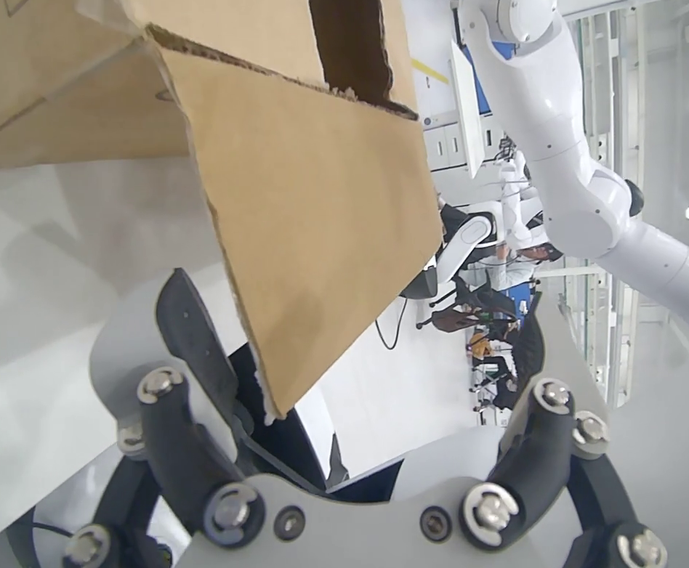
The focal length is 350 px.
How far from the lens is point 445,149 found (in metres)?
3.08

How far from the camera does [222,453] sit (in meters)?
0.08

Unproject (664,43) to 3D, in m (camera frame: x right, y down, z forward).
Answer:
(4.410, -3.330, 4.175)

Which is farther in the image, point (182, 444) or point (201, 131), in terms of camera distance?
point (201, 131)

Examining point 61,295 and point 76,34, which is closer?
point 76,34

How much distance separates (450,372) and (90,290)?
3.65 metres

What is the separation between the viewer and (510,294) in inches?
124.13

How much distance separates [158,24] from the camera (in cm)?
9.7

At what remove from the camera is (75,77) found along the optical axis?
0.365 feet

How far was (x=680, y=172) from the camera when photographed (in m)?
4.50

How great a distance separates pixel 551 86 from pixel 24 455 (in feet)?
1.89

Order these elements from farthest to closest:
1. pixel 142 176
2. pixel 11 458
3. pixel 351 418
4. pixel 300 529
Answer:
1. pixel 351 418
2. pixel 142 176
3. pixel 11 458
4. pixel 300 529

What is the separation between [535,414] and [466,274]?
9.079 ft

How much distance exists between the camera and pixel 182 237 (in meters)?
0.28

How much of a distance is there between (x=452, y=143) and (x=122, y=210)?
10.732 feet

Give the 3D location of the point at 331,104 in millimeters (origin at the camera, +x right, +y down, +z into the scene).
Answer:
(-7, -95, 182)

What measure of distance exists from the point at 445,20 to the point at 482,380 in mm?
4729

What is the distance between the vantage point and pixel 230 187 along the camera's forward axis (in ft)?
0.37

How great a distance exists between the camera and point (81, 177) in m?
0.22

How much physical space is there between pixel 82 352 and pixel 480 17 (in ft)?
1.62

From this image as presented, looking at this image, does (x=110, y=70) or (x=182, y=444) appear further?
(x=110, y=70)

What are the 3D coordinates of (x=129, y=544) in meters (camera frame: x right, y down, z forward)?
(-0.045, 0.054, 0.071)

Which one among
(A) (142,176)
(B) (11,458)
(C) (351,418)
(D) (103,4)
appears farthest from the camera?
(C) (351,418)
